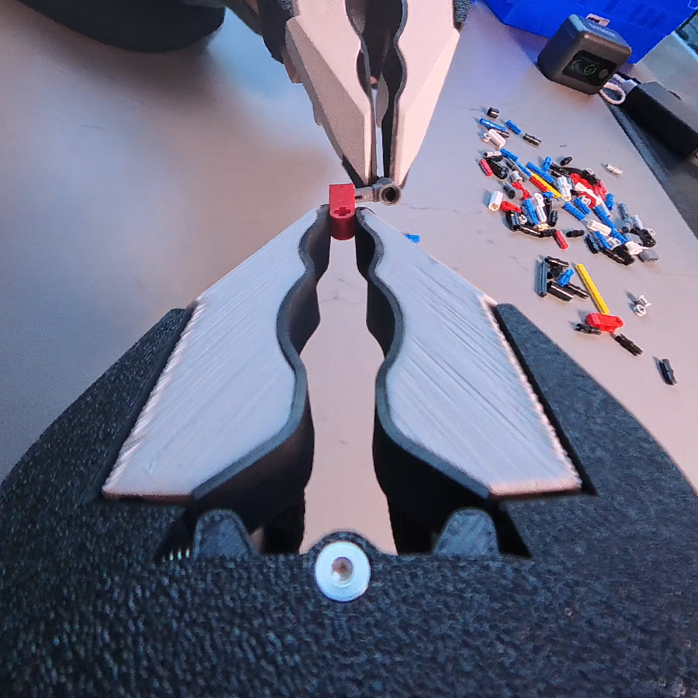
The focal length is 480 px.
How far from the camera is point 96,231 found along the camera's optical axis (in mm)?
207

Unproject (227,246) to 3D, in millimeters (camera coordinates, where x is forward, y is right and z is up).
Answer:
(229, -59, 51)

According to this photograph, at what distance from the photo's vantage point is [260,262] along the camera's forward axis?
0.107 metres

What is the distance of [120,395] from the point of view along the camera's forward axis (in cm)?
7.9

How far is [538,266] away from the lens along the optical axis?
0.314 metres

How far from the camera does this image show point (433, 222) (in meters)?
0.297

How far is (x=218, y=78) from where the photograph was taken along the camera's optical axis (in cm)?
28.6

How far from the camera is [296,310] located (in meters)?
0.098

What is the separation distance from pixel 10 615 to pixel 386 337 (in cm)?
7.4

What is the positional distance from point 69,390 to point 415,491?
0.147 meters

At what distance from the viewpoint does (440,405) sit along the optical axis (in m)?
0.078

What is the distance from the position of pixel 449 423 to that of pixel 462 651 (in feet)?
0.098

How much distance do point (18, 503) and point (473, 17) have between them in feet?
2.096

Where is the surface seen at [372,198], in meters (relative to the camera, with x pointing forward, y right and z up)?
(0.153, 0.008, 0.051)

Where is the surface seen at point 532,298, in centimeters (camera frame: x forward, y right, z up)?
(29.6, 11.3, 3.4)

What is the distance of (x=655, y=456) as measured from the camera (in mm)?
72

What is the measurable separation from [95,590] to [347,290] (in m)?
0.196
